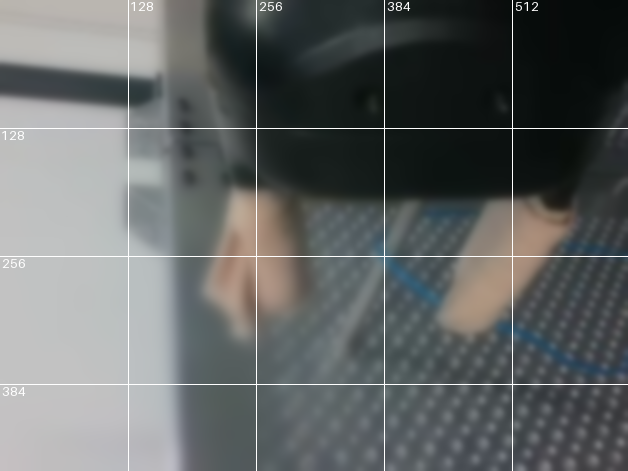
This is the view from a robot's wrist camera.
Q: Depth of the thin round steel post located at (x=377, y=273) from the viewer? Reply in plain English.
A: 13.8 in from the camera.
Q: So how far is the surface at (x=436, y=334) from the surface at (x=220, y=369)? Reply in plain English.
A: I get 6.4 in.
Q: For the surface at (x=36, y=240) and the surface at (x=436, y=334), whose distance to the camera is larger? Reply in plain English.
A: The surface at (x=36, y=240) is deeper.
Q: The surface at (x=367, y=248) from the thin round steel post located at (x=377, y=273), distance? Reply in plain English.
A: About 5.2 in apart.
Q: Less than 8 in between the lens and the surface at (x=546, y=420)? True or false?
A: False.
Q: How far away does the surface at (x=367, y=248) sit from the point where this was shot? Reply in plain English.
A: Its depth is about 19.0 in.
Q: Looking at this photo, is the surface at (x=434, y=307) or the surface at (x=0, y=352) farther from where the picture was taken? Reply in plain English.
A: The surface at (x=0, y=352).
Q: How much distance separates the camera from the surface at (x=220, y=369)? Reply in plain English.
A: That's 15.0 in.
